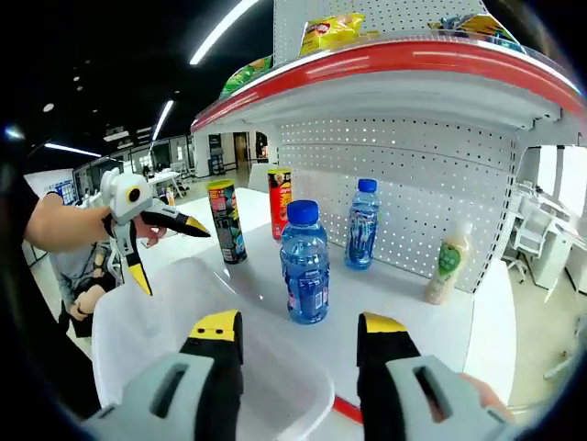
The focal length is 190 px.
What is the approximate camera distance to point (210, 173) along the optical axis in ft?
21.086

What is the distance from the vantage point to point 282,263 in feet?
0.859

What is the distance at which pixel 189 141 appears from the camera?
18.596ft

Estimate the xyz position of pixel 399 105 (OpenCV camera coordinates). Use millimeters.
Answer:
(165, -196, 254)

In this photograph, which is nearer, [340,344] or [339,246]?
[340,344]

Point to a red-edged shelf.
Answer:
[404, 60]

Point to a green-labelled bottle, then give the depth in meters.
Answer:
[447, 266], 0.273 meters

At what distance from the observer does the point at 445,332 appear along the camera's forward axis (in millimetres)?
234

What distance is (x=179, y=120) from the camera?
4.435 metres

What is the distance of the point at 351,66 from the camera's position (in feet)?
0.368

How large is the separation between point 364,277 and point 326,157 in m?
0.332

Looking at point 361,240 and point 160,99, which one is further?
point 160,99

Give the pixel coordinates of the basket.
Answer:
(147, 331)

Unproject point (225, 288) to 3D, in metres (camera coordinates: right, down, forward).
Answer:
(-0.170, 0.150, 0.386)

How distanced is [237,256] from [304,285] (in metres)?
0.269

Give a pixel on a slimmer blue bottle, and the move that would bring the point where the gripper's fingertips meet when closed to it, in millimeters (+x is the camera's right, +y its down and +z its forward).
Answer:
(361, 225), offset (113, -46, 261)

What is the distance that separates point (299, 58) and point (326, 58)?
0.042m

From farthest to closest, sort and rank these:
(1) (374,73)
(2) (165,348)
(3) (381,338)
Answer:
(2) (165,348), (1) (374,73), (3) (381,338)

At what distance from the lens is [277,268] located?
45.8cm

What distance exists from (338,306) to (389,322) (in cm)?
28.5

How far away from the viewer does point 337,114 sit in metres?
0.415

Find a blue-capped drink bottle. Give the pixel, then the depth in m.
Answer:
[305, 266], 0.246 m
